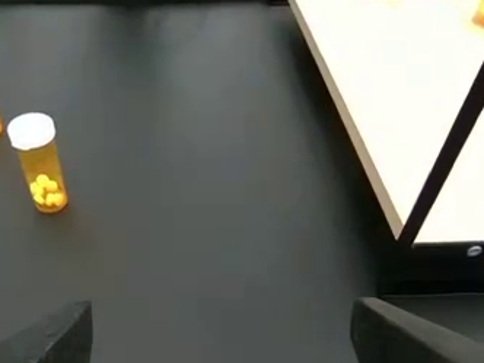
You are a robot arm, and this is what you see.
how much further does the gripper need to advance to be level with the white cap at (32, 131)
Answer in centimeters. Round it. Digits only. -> 18
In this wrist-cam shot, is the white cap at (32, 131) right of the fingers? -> no
